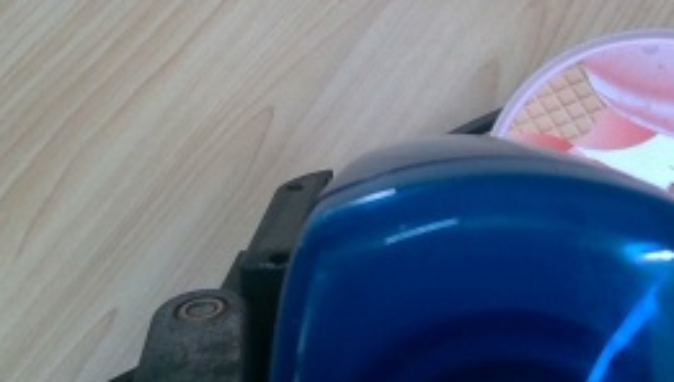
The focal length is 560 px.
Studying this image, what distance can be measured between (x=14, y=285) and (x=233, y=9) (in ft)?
0.467

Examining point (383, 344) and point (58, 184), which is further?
point (58, 184)

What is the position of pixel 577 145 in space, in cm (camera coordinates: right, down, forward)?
(6.0, -1.1, 13.6)

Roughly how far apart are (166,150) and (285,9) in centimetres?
7.8

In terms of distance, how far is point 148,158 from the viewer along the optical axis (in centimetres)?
23.3

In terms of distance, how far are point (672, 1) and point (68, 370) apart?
279 mm

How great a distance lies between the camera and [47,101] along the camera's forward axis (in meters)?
0.247

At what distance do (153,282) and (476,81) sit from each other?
5.86 inches

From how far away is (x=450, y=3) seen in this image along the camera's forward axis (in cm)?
23.4

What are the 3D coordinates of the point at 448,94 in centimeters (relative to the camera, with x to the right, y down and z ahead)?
(4.5, -3.9, 22.3)

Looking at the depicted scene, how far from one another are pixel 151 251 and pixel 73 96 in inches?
3.06

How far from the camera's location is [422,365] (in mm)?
61

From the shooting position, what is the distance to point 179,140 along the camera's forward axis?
23.4 centimetres

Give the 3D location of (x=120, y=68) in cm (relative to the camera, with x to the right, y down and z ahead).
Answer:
(-9.1, -5.2, 24.6)

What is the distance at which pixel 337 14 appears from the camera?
239 mm

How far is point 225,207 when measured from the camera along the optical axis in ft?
0.733

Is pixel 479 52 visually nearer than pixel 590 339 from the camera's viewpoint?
No

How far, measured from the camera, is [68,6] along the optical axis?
258mm

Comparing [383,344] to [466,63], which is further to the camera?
[466,63]

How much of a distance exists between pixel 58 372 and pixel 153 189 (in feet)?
0.251

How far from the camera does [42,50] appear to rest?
25.4 centimetres
